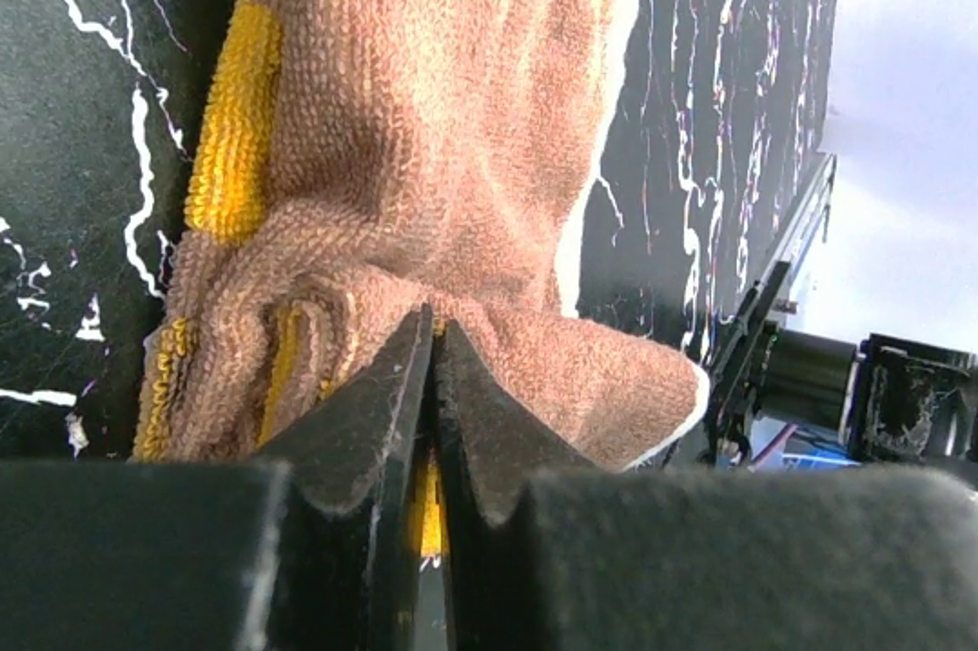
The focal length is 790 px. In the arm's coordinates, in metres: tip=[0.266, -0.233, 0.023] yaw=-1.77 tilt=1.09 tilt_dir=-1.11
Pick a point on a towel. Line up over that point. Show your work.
Towel: pixel (409, 109)
Where the gripper would land: (358, 319)
Gap right in the image ~ -0.020 m, after correcting for the viewing angle (in raw pixels, the point is right of the landing spot)
Gap up in the image ~ 0.047 m
Image right, in the arm's axes = (cos(yaw), sin(yaw)) = (cos(-1.77), sin(-1.77)) = (-0.198, -0.980)
Image up, in the arm's axes = (-sin(yaw), cos(yaw)) = (0.980, -0.198)
Move = gap right * image right + gap up * image up = -0.020 * (-0.198, -0.980) + 0.047 * (0.980, -0.198) = (0.050, 0.010) m
Goal = tip + move = (0.266, -0.233) + (0.050, 0.010) = (0.316, -0.223) m
Distance to move = sqrt(0.050**2 + 0.010**2) = 0.051 m
Lined up to begin with (within 0.02 m)? 0.051 >= 0.02, so no
